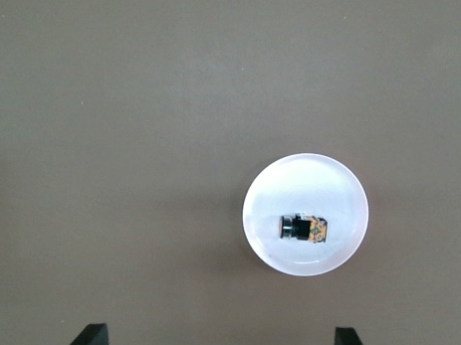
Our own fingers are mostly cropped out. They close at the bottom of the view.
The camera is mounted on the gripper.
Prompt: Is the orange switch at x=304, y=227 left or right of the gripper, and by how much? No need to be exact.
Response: right: 9 centimeters

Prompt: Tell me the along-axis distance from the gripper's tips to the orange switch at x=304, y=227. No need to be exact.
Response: approx. 41 centimeters

